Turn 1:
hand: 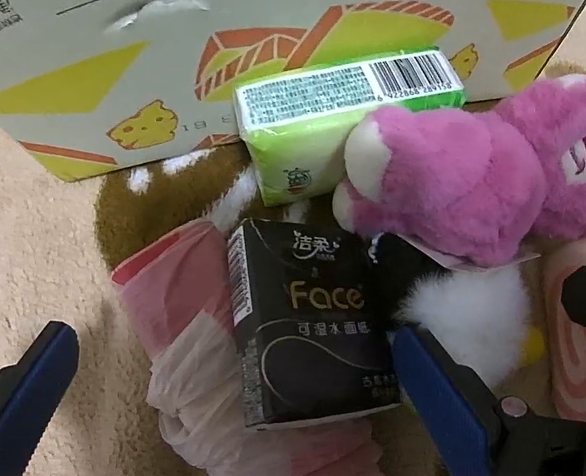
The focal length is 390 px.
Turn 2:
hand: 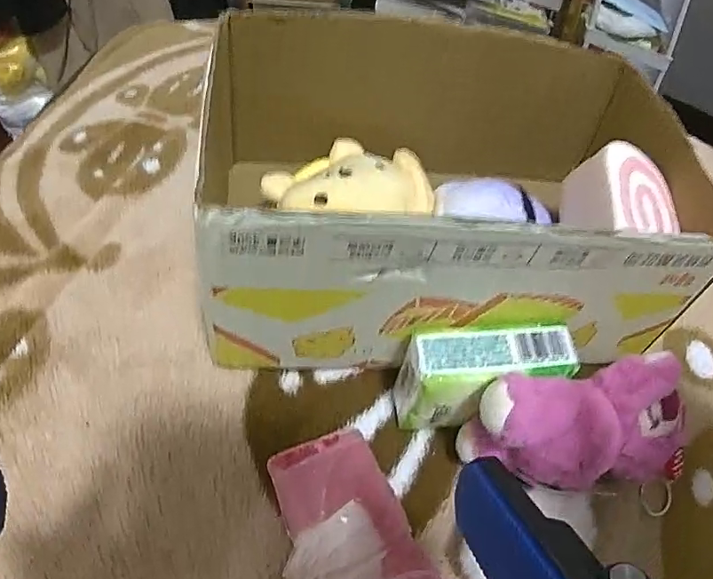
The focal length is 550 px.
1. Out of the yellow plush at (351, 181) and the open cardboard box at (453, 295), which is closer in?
The open cardboard box is the nearer one.
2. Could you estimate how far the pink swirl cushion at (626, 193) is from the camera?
It's 0.247 metres away.
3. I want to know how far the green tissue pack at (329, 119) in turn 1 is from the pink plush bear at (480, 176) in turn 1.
Just about 0.047 metres.
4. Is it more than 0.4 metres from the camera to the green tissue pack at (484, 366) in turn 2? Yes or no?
no
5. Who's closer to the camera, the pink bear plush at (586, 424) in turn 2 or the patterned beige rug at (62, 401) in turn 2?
The pink bear plush is closer to the camera.
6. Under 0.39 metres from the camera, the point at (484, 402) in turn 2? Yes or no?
yes
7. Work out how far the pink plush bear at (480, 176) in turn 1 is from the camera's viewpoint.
0.093 metres.
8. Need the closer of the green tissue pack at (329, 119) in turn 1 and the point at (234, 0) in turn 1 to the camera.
The point at (234, 0) in turn 1, I think.
